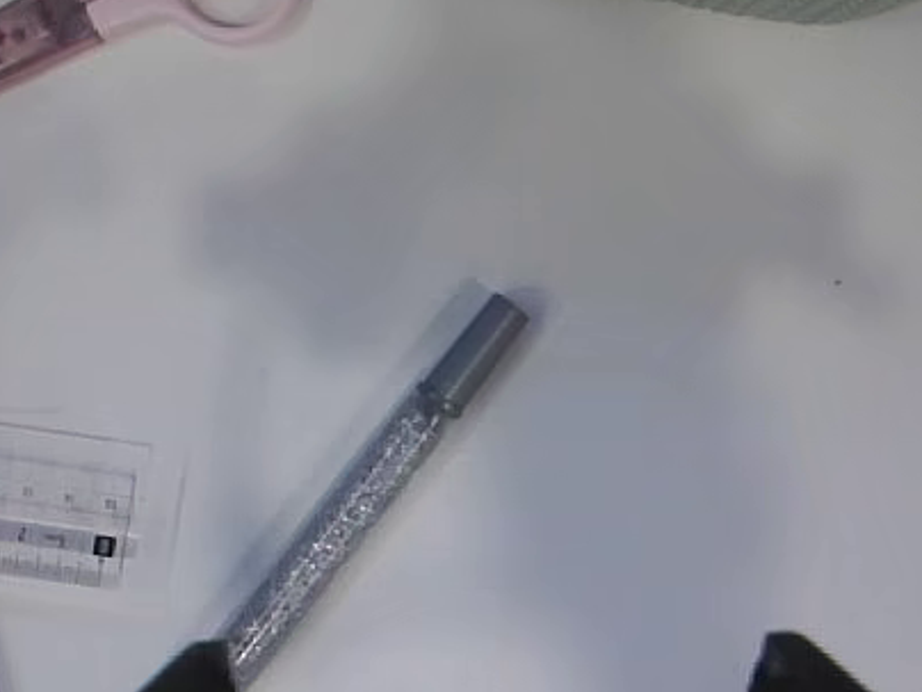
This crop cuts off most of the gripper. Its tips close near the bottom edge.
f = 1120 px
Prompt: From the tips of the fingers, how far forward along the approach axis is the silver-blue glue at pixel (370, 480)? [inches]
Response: 6.0in.

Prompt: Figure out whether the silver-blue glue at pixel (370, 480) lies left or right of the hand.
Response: Left.

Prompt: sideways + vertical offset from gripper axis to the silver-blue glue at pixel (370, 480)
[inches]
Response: 1.1in left, 2.1in down.

